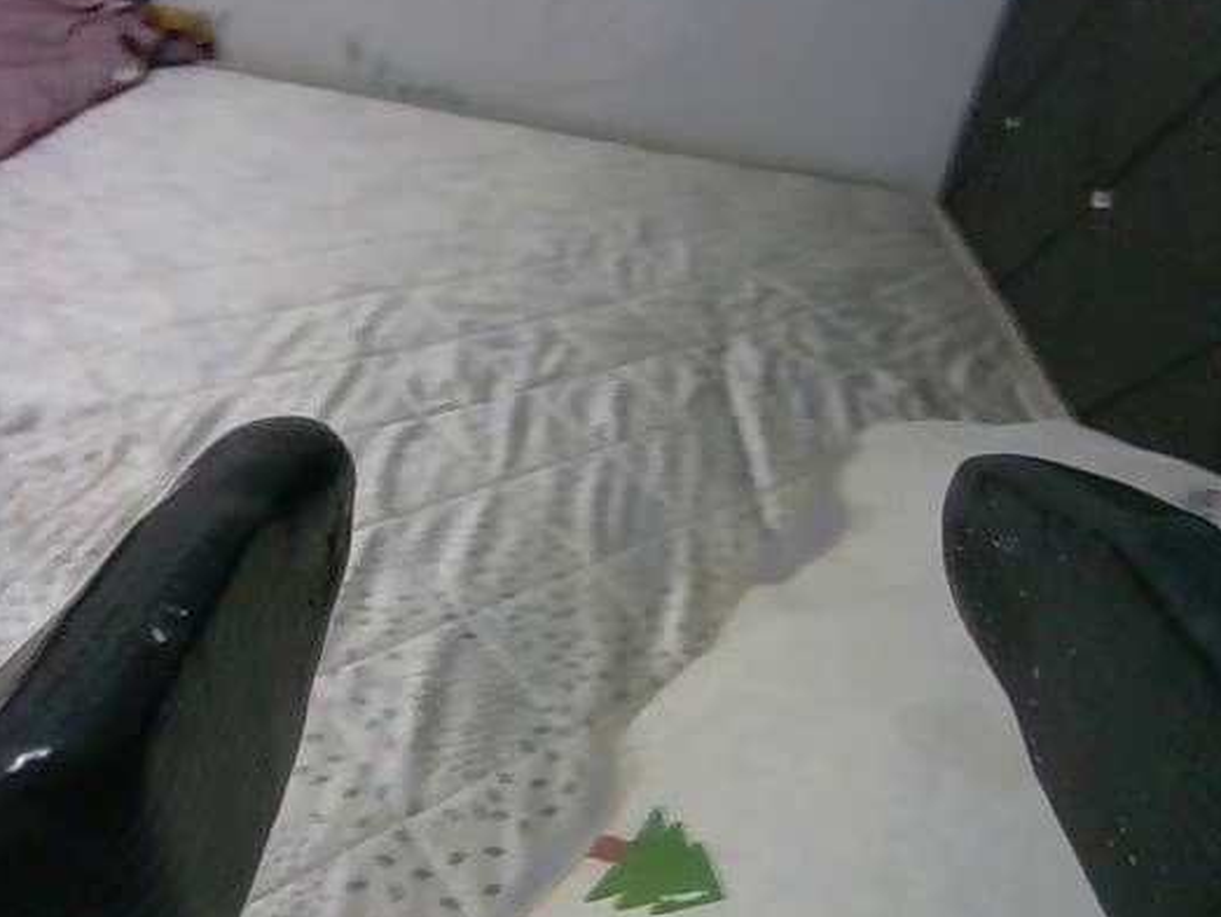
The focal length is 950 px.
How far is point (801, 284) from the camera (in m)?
0.99
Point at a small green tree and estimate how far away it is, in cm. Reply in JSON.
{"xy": [665, 873], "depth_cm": 31.8}
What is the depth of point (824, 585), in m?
0.44
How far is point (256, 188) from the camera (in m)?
1.00
